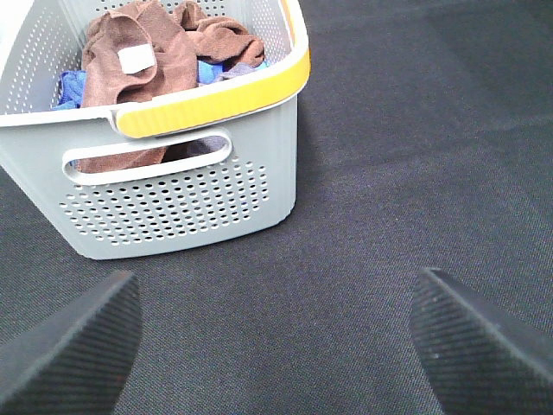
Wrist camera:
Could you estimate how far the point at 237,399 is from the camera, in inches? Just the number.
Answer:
13.3
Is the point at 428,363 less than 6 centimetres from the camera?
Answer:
Nope
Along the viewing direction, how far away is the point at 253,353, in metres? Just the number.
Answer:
0.361
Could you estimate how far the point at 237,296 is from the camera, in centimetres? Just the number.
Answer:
39.5
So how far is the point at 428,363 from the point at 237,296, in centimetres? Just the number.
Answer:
29.8
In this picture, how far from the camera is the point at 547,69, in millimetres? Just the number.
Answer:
583
